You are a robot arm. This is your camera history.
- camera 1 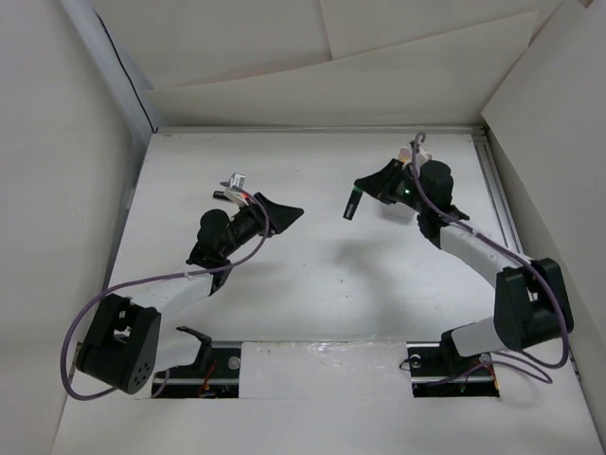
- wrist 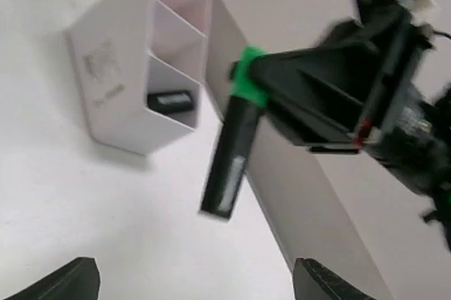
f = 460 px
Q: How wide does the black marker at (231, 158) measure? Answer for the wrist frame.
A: 0.021m
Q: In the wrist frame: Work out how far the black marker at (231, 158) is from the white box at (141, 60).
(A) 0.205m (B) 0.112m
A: A
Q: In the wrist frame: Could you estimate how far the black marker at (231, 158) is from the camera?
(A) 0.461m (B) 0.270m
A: B
